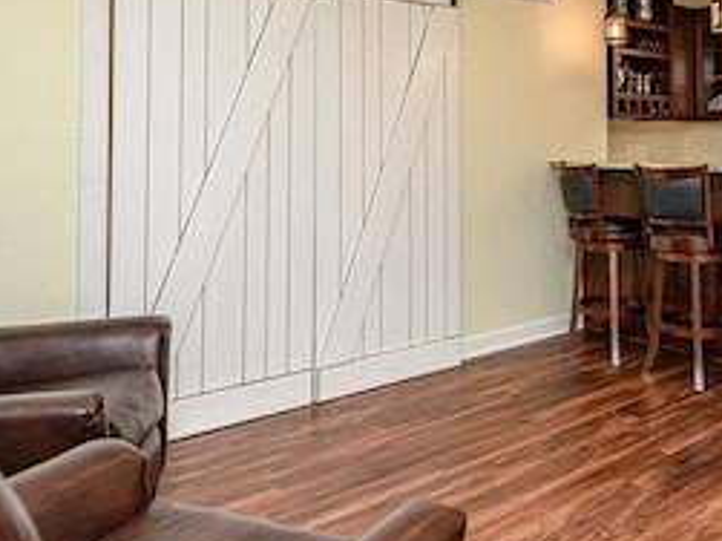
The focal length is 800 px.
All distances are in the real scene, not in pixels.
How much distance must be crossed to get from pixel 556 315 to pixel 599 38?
5.84 ft

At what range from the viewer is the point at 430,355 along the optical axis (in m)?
4.23

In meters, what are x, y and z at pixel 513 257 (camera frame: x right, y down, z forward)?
(0.91, -0.09, 4.57)

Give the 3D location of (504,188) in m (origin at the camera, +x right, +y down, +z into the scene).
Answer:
(0.84, -0.48, 4.47)

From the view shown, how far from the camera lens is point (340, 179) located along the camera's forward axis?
3848mm

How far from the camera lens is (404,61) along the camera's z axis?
12.9ft

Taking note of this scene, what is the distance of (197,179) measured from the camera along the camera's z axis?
3.47 m

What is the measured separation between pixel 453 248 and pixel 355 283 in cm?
64

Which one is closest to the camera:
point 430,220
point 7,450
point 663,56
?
point 7,450

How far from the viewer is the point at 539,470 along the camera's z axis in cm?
288

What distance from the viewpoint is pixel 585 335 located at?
477cm

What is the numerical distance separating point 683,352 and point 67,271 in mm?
3109

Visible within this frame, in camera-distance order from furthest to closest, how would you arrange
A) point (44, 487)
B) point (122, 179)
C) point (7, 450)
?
point (122, 179), point (7, 450), point (44, 487)

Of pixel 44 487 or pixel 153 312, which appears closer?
pixel 44 487

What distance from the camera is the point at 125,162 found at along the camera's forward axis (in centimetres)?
331

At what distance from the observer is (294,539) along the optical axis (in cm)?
147

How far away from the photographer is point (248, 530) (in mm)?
1526

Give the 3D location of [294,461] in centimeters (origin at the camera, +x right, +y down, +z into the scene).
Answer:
(-21, 69, 316)

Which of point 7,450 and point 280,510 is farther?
point 280,510

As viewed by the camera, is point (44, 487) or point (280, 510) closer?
point (44, 487)

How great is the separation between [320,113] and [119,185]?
0.95m

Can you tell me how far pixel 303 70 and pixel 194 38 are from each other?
510mm

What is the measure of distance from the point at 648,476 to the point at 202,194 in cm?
209
